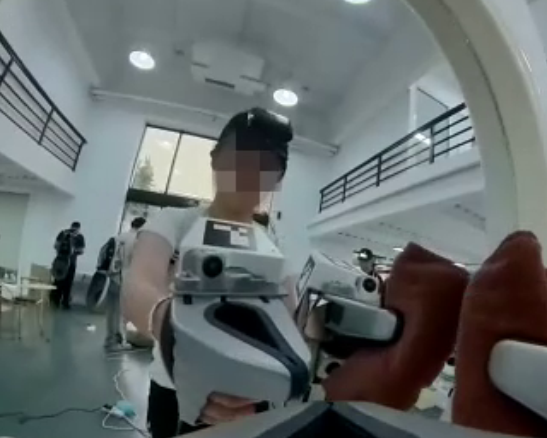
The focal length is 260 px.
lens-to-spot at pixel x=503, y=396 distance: 6.4 cm
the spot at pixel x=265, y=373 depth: 9.6 cm
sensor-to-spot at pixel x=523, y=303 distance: 7.5 cm
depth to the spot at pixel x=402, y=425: 6.2 cm
